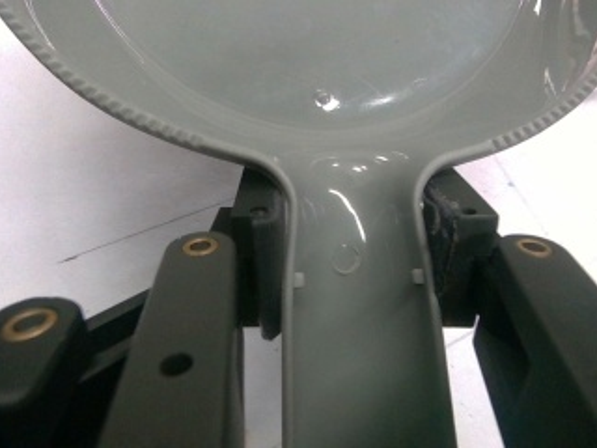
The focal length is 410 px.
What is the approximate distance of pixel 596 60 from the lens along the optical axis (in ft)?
0.32

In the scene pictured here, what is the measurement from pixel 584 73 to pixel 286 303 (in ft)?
0.30

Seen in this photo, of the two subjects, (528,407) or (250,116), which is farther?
(250,116)

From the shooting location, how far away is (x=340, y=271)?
0.09 meters

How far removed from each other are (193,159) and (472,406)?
147 mm

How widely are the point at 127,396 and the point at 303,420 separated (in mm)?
38

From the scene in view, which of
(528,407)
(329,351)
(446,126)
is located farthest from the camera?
(446,126)

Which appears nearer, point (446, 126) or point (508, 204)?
point (446, 126)

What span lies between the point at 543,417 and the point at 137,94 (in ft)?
0.32

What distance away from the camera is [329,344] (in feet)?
0.27

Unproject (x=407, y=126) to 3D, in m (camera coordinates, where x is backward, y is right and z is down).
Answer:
(-0.111, 0.030, -0.027)

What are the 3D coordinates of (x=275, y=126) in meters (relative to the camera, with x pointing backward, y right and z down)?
(-0.110, -0.006, -0.027)

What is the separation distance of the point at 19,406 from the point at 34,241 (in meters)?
0.12

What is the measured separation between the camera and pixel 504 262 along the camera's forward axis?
0.238 feet

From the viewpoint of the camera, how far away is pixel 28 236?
149mm

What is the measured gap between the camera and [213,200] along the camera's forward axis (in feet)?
0.55

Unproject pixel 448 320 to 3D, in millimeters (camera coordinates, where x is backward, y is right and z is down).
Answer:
(-85, 32, 21)

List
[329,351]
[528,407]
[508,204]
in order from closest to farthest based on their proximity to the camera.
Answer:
[528,407] → [329,351] → [508,204]

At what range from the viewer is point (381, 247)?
0.09m

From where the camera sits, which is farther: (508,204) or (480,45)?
(508,204)

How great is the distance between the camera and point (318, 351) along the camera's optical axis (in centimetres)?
8.1

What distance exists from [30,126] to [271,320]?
143 mm

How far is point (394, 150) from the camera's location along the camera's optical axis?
0.333ft
